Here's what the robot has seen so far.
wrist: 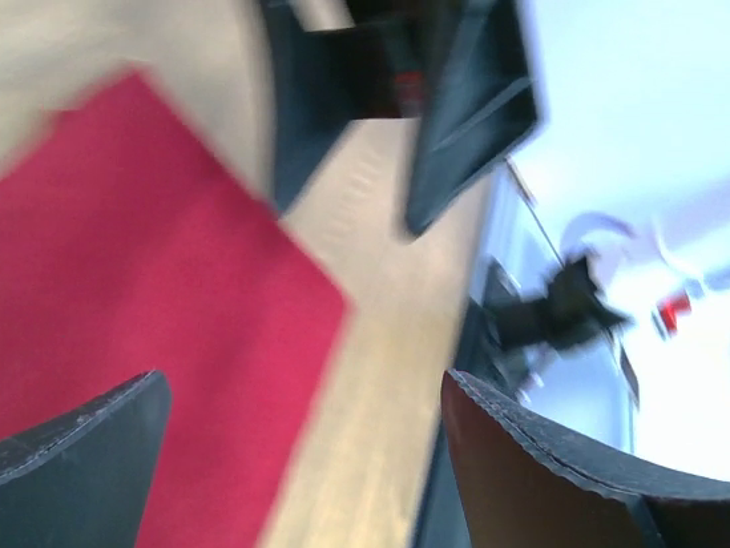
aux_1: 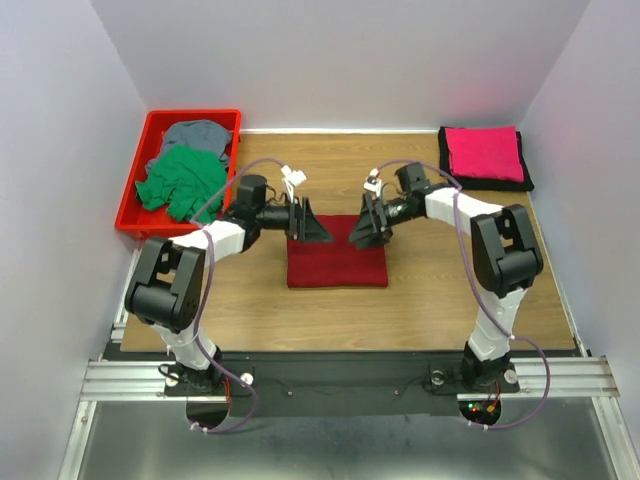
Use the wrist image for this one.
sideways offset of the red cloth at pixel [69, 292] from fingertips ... 119 mm to the left
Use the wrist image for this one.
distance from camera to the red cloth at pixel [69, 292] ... 255 mm
